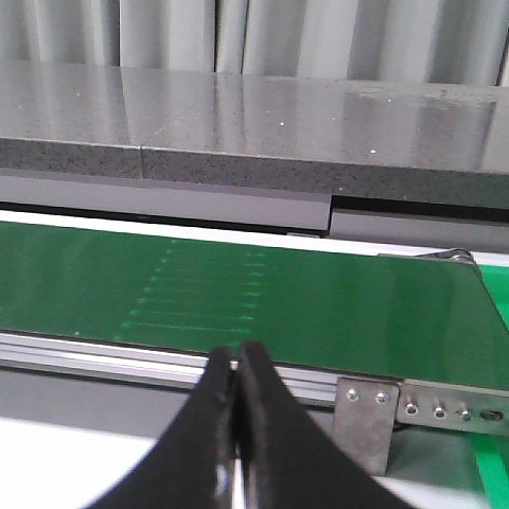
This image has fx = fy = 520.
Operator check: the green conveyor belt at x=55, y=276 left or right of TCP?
left
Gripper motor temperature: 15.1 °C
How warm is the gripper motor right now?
15.1 °C
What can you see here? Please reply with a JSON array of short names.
["green conveyor belt", "grey stone-look counter", "metal rail", "metal bracket with screws", "pale pleated backdrop", "dark gripper"]
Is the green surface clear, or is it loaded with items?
Clear, nothing on it
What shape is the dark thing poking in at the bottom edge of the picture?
It is roughly triangular, narrowing to a blunt tip at the top.
